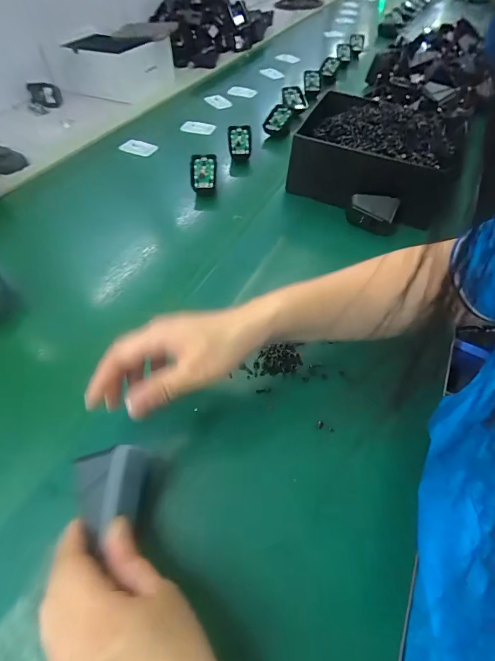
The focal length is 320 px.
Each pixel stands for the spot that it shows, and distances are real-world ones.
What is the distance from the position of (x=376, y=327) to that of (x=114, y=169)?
56.4cm

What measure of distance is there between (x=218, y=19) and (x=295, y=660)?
134.3 centimetres

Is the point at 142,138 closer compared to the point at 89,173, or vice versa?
the point at 89,173

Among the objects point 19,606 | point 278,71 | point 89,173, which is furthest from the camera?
point 278,71

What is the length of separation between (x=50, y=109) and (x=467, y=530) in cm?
98.9

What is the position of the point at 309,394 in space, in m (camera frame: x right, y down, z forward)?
(0.065, 0.067, 0.335)

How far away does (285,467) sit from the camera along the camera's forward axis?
30.8 cm

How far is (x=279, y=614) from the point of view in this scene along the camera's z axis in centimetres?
22.1

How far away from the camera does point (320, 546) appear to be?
0.862 ft

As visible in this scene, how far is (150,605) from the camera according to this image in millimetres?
171

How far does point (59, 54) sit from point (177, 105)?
26.6cm

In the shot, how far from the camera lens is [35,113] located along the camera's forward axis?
723 mm

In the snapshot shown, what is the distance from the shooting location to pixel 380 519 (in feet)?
0.90

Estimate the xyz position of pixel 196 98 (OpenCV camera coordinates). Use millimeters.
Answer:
(-121, -544, 775)

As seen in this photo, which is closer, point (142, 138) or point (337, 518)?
point (337, 518)

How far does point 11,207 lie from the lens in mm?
534

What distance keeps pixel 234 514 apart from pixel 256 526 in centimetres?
2.1

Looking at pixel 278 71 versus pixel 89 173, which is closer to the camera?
pixel 89 173

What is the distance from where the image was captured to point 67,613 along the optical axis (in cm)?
16.3

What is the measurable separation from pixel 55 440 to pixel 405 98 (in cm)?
95.4

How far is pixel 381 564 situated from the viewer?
248mm

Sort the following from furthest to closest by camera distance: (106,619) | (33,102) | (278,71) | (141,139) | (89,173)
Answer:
(278,71) → (33,102) → (141,139) → (89,173) → (106,619)

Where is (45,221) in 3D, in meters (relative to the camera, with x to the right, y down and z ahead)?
(-0.367, -0.195, 0.586)
